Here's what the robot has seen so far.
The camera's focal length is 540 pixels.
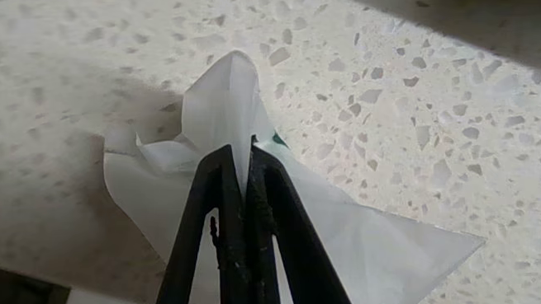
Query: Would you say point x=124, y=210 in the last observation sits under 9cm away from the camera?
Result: No
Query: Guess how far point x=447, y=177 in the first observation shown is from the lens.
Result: Its depth is about 16.4cm.
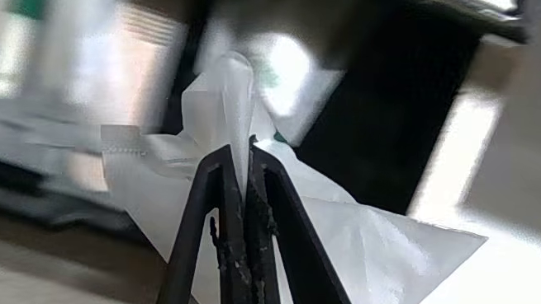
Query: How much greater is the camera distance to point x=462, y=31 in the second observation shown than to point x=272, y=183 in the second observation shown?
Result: Something like 9.5cm.
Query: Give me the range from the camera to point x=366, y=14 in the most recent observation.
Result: Roughly 22.5cm from the viewpoint.
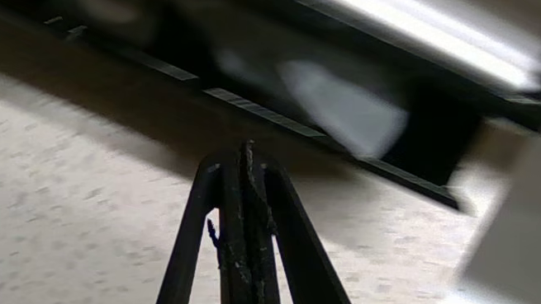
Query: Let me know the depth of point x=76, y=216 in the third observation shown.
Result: Estimated at 20.2cm.
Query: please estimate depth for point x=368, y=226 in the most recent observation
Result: 22.4cm or so.
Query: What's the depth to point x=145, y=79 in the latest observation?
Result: The camera is 20.1cm from point x=145, y=79 in the latest observation.
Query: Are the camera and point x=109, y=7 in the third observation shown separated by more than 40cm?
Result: No
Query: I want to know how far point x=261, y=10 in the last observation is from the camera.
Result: That's 14.4cm.
